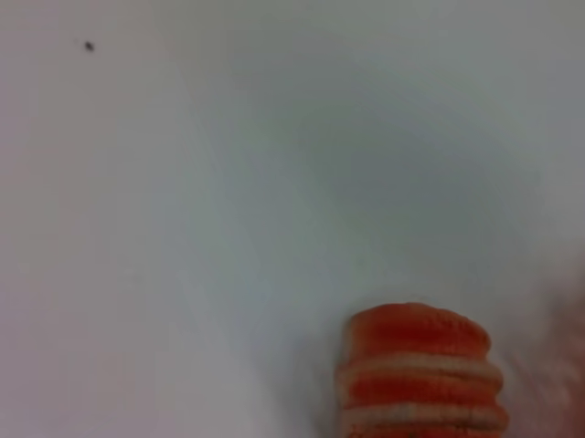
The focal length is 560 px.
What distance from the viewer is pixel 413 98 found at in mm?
283

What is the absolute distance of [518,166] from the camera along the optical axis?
0.278 meters

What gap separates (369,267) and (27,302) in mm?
137

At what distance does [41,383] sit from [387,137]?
0.597ft

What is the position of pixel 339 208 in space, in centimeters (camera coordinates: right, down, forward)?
(2.4, -0.6, 25.0)

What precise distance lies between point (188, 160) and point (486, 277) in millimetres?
142

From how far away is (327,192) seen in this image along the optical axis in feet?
0.828

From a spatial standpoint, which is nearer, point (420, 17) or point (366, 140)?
point (366, 140)

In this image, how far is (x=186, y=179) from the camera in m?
0.242

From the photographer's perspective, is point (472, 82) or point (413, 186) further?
point (472, 82)

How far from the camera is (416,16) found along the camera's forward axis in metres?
0.305

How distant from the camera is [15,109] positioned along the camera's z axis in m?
0.240

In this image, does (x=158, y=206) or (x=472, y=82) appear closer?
(x=158, y=206)

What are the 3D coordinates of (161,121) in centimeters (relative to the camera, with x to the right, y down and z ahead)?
(-5.6, -4.5, 25.1)

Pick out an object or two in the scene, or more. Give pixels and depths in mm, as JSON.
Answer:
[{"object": "bread", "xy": [419, 364], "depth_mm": 188}]

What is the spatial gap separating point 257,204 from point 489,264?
0.355ft

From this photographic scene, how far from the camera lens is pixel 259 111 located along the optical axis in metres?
0.262

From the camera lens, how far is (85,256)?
0.221 m
